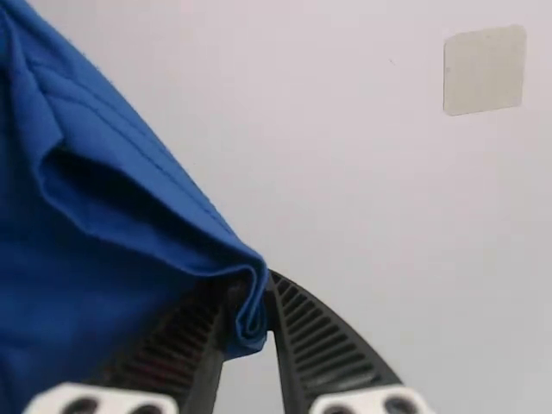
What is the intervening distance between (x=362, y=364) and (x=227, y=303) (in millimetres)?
46

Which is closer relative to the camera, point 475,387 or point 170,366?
point 170,366

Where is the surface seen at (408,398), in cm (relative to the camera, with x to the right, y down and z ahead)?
(2.4, 3.7, 7.5)

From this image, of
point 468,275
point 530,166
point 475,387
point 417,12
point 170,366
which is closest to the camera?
point 170,366

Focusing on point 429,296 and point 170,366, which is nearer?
point 170,366

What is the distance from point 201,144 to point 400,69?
16.0 centimetres

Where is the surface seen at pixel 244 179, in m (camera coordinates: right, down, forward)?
(-0.033, -0.022, 0.315)

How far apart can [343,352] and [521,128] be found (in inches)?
11.41

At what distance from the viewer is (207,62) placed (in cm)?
28.1

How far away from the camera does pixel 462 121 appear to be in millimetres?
303

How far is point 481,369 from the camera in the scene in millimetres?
402

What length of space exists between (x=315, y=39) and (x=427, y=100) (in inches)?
3.80

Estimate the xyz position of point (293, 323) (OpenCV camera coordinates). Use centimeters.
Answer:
(0.2, 3.0, 10.1)

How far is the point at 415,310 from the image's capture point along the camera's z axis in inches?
14.63

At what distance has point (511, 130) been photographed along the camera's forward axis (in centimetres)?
30.4

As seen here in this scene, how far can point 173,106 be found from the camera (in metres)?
0.292

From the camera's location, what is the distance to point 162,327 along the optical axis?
0.097m

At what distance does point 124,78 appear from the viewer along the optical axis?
0.283 m

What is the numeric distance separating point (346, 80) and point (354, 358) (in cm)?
24.0

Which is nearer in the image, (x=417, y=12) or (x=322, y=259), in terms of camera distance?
(x=417, y=12)

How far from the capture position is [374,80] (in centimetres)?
28.9

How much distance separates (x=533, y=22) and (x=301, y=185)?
203 mm

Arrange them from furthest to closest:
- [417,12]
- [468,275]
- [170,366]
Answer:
[468,275]
[417,12]
[170,366]
